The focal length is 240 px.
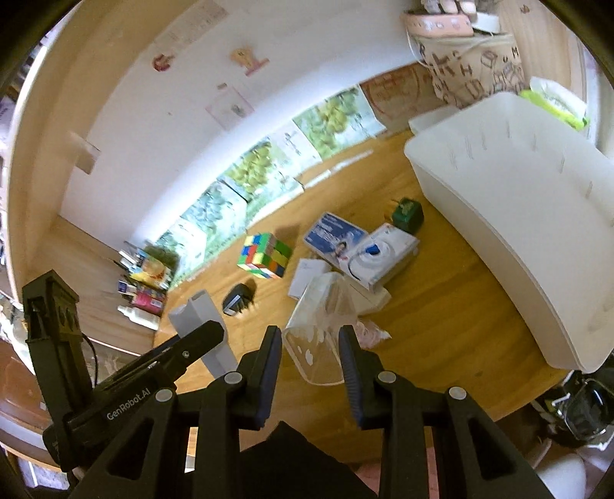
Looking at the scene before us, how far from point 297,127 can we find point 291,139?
0.104 ft

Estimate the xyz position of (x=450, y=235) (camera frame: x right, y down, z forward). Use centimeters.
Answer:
(17.5, -4.6, 25.8)

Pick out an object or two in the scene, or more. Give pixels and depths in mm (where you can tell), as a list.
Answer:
- white flat box [384,250]: 258 mm
- white bin [518,215]
- green cube [408,215]: 261 mm

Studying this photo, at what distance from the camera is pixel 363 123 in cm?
43.1

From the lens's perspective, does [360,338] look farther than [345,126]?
No

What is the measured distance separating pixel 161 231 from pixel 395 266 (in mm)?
603

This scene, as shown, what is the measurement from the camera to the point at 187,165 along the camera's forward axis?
43.3 cm

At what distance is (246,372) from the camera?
8.3 centimetres

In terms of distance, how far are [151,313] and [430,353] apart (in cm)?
68.4

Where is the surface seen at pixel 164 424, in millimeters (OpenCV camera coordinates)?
(-44, 46, 50)

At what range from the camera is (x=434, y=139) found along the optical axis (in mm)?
222

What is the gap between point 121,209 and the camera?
462 mm

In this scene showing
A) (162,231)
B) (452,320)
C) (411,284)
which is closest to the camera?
(452,320)

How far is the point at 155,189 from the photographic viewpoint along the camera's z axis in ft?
1.489

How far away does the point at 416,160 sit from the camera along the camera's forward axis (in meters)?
0.223

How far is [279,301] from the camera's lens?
0.362 metres

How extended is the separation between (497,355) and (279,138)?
515 millimetres

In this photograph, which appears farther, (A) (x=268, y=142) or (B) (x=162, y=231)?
(B) (x=162, y=231)
